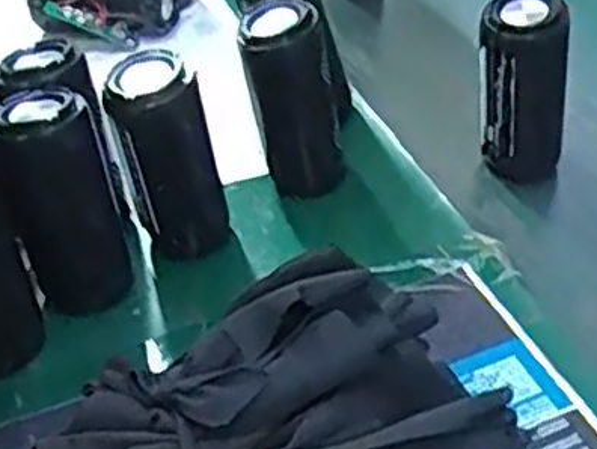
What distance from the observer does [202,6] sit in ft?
3.078

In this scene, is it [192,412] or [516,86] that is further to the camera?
[516,86]

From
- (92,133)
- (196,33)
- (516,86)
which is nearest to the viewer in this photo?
(92,133)

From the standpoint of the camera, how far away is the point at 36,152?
0.562 m

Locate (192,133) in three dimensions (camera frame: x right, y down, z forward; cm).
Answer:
(-6.9, -6.0, 61.6)

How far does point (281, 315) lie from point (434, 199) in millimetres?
246

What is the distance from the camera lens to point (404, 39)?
99.3cm

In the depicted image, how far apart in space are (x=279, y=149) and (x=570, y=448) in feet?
0.956

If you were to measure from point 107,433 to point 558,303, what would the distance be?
12.37 inches

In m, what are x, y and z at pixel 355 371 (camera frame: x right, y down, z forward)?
(0.027, 0.071, 0.460)

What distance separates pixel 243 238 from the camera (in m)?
0.692

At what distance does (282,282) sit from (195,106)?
0.549 feet

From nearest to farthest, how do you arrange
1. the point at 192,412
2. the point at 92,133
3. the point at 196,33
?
the point at 192,412 → the point at 92,133 → the point at 196,33

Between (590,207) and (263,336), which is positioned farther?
(590,207)

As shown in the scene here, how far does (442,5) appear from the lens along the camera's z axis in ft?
3.759

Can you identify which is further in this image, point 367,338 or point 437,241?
point 437,241

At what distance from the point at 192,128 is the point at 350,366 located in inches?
8.74

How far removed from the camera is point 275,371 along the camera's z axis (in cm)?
46.0

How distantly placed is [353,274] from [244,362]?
7.2 cm

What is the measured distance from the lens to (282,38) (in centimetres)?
62.9

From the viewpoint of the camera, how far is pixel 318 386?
0.456m

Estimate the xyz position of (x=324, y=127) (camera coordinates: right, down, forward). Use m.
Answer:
(0.019, -0.071, 0.687)

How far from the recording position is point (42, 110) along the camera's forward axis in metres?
0.555
